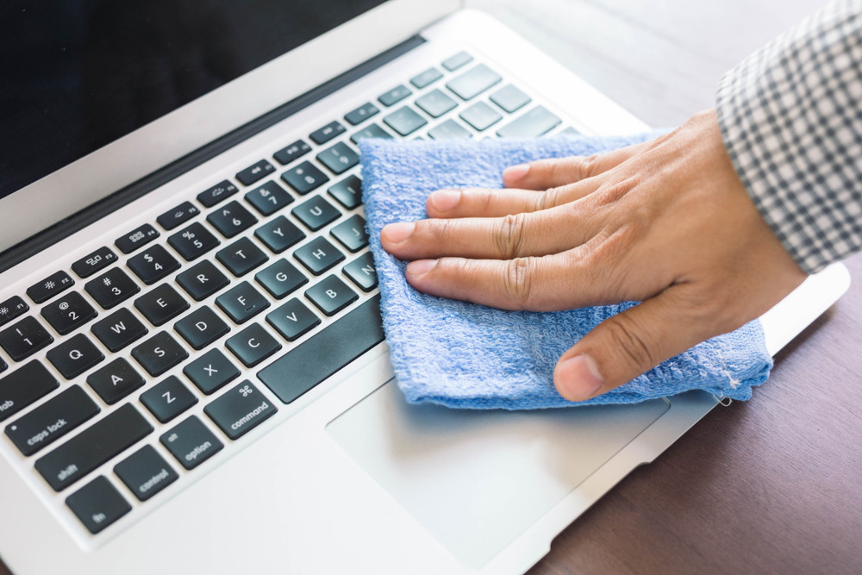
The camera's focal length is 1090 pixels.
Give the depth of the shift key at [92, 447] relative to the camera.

Approximately 35.8 centimetres.

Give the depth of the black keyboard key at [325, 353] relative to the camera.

Approximately 38.7 centimetres.

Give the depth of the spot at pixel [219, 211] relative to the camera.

Approximately 42.1 centimetres.

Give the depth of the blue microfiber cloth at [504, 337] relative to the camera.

Approximately 38.4 centimetres.

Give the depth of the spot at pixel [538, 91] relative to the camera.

Approximately 47.8 centimetres.

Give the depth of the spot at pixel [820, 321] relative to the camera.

Approximately 42.2 centimetres.

